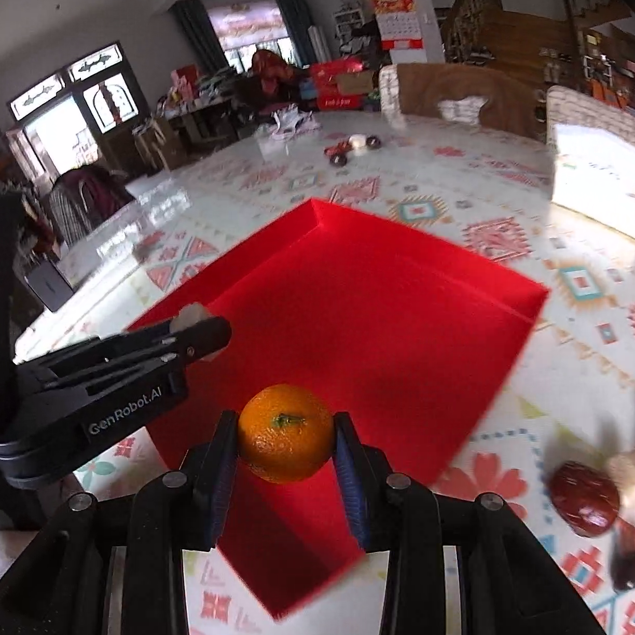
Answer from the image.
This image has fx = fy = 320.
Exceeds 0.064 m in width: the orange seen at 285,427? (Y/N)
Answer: N.
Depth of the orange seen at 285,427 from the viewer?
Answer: 0.101 m.
